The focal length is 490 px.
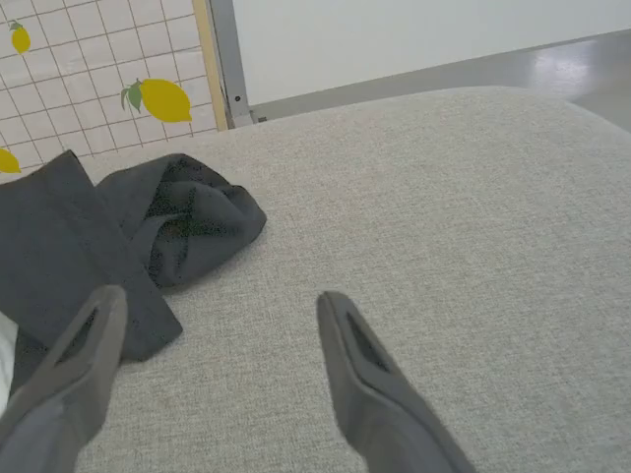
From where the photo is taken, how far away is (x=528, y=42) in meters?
1.16

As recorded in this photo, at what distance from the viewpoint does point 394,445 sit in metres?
0.07

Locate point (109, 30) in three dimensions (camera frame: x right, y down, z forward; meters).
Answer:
(-0.328, -0.336, 0.741)

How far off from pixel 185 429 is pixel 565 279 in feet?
0.64

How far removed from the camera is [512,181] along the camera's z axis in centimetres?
32.8

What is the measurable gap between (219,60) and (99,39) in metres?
0.27

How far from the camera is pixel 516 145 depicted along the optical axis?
1.198ft

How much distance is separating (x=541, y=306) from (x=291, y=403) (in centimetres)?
12.6

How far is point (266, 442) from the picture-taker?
0.19 meters

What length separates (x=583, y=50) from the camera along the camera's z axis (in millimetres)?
1319

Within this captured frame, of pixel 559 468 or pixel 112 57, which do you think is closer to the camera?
pixel 559 468

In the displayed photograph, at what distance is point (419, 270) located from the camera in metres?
0.26

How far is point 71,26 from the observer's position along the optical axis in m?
0.72

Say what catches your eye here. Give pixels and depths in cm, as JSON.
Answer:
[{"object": "black sleeve", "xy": [86, 239], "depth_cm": 21.5}]

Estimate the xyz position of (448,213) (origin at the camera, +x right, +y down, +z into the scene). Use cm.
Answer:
(7.3, -1.2, 29.9)

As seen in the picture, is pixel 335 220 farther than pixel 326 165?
No

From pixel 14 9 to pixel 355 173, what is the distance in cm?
68.0
